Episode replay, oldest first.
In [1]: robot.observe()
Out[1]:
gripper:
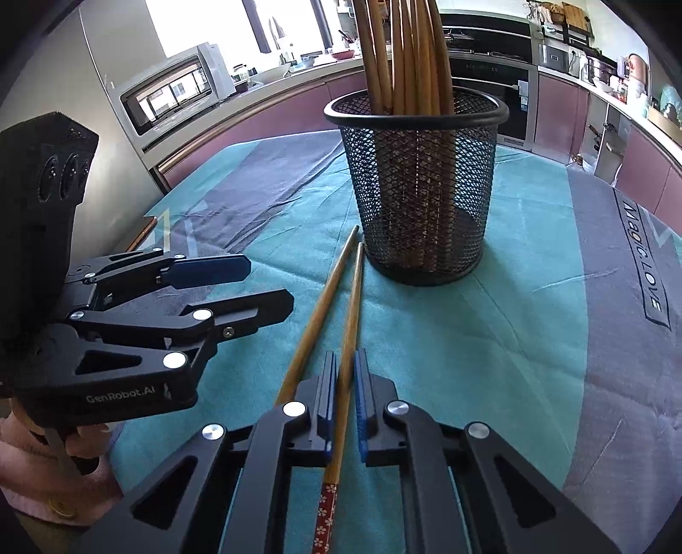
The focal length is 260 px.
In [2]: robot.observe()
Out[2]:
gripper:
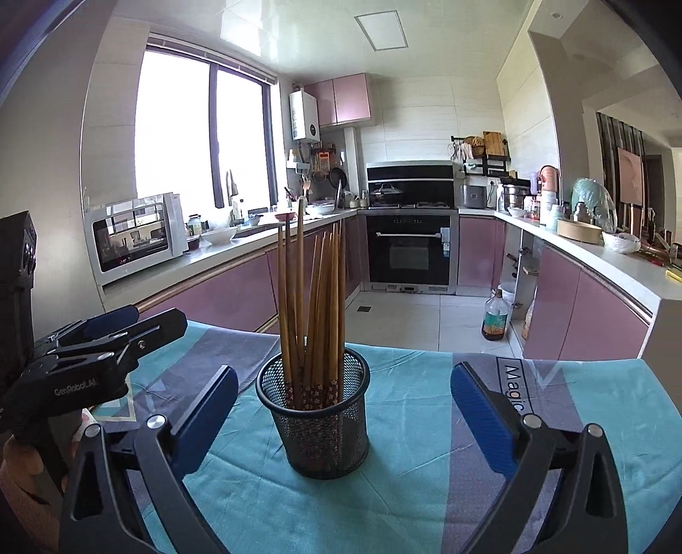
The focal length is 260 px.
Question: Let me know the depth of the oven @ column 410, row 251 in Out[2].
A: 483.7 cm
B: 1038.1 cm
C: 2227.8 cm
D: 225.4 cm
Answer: D

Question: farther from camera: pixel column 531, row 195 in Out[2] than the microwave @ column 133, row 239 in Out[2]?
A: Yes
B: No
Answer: A

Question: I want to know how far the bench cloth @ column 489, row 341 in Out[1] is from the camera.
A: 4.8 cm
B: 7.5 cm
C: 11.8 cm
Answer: C

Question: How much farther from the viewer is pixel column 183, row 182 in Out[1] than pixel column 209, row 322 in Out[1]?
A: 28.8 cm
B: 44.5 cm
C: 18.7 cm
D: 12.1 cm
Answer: A

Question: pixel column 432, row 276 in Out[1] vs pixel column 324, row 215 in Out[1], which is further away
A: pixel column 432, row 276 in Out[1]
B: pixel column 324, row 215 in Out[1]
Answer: B

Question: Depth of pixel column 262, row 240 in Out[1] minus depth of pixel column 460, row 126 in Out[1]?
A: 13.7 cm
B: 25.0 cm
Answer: A

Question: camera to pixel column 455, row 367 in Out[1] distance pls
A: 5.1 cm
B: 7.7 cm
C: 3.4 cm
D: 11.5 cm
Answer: D

